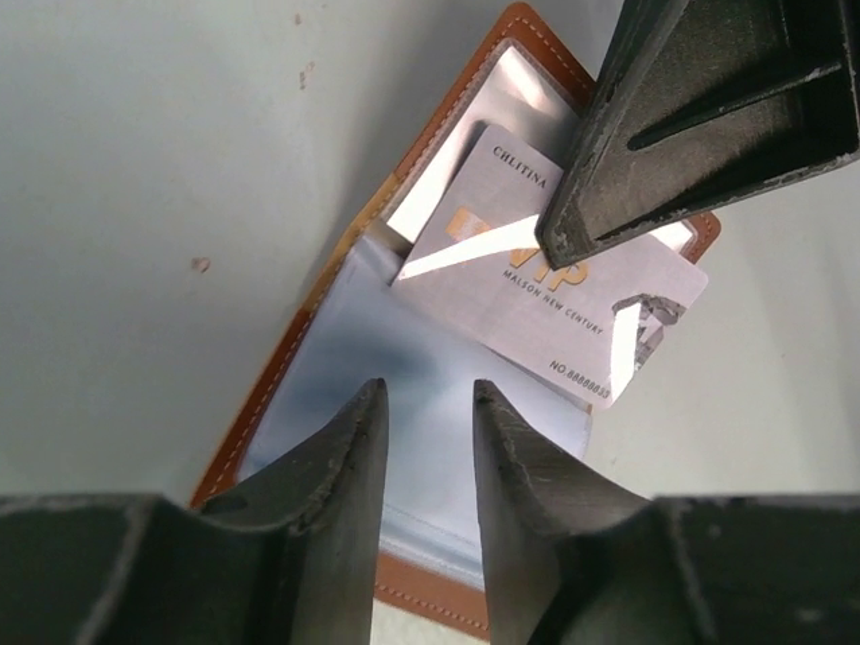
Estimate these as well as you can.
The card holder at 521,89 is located 9 cm from the end effector's fingertips.
